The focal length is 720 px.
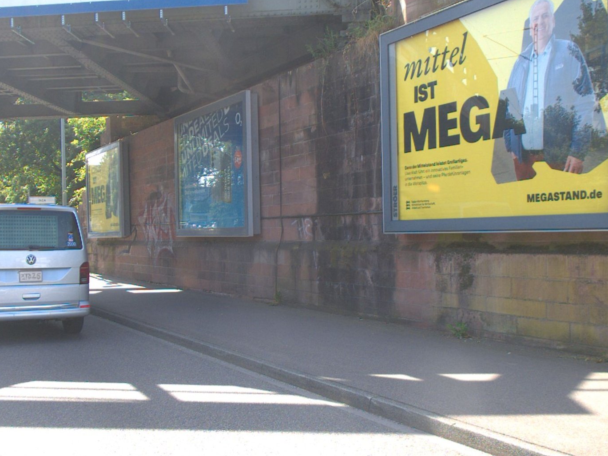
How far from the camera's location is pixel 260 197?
47.0 feet

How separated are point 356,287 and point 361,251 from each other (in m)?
0.58

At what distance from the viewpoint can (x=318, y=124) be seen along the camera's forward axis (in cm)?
1265

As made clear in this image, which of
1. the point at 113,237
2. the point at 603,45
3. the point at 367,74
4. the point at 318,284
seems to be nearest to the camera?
the point at 603,45

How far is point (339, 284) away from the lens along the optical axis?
12.0 meters

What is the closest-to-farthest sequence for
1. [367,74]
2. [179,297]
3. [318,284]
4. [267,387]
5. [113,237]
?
[267,387] < [367,74] < [318,284] < [179,297] < [113,237]

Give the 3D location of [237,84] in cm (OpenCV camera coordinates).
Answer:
(-161, -332, 1733)

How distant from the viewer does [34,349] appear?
9.42 metres

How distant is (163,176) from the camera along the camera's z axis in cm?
1776

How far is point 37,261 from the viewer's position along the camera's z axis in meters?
9.65

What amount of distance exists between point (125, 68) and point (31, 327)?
911cm

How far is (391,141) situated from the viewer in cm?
1061

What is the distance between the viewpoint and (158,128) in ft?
61.8

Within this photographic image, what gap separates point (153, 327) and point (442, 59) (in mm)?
5732

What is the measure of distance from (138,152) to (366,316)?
11021mm

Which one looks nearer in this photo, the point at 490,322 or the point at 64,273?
the point at 490,322

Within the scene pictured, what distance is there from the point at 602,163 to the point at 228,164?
8.38 metres

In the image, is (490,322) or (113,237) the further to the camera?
(113,237)

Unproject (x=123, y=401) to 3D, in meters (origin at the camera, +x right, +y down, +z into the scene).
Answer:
(-1.73, 1.59, 6.78)

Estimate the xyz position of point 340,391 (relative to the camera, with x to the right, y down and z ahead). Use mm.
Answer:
(350, 1491, 6852)

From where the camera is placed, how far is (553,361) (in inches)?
307

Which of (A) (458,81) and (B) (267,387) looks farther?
(A) (458,81)

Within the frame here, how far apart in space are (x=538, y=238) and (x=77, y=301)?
245 inches
